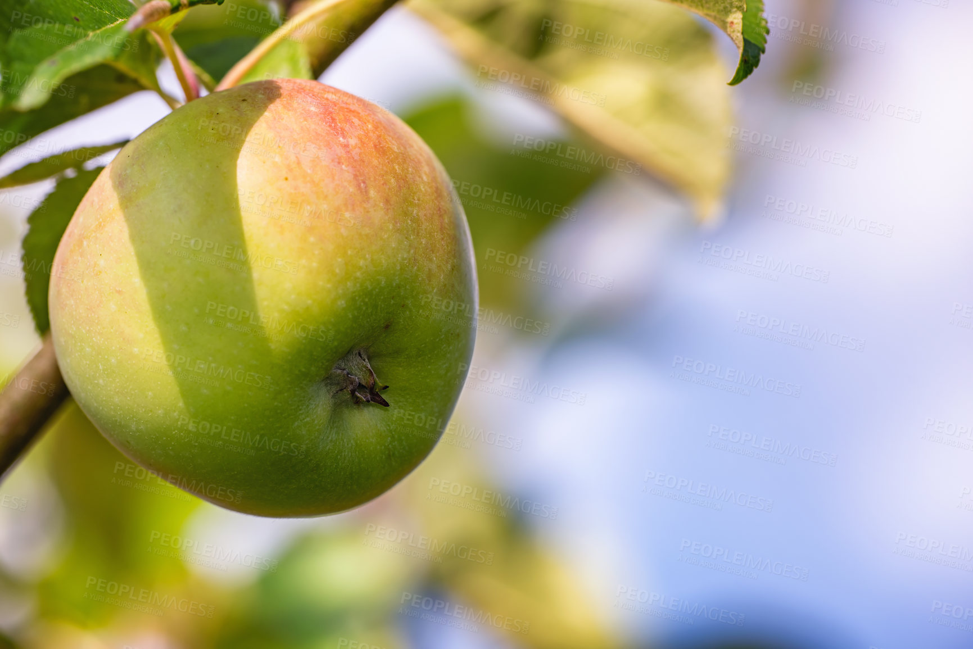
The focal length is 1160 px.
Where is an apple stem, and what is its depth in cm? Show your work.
Pixel: (179, 64)
Endpoints: (159, 30), (197, 98)
Size in pixels = √((197 - 159)² + (98 - 30)²) = 78 px
True size ≈ 1.4 cm
Distance from the camera = focal length · true size / size in pixels = 1160 · 1.4 / 78 = 20.8 cm
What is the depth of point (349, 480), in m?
0.200
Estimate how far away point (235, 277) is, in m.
0.181
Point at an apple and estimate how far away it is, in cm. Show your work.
Pixel: (267, 300)
Endpoints: (252, 511), (287, 83)
Size in pixels = √((287 - 252)² + (511 - 83)²) = 429 px
True size ≈ 6.9 cm
Distance from the camera = focal length · true size / size in pixels = 1160 · 6.9 / 429 = 18.7 cm
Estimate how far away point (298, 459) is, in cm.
19.2
